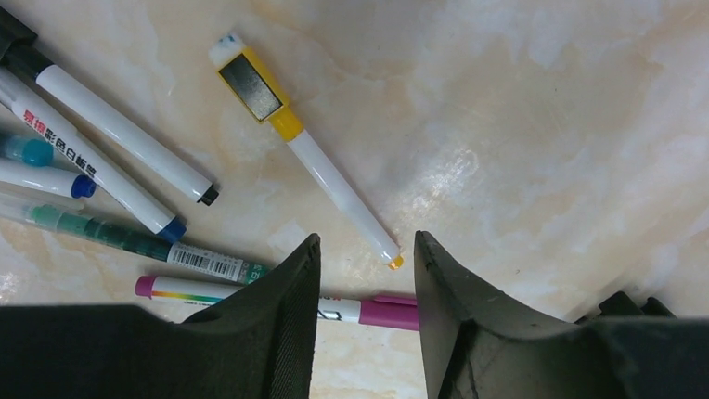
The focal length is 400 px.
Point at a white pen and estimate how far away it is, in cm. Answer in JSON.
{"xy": [1, 36], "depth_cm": 12.9}
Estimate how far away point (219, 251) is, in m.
0.179
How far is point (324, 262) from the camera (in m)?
0.184
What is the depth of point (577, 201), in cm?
17.7
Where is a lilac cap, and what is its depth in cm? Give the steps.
Position in the image: (389, 312)
Edge pixels: (388, 326), (392, 296)
Size in the image = sqrt((392 - 388)^2 + (326 - 296)^2) = 30 px
Actual size ≈ 1.4 cm
Depth = focal length * actual size / size in the image = 400 * 1.4 / 30 = 18.7 cm
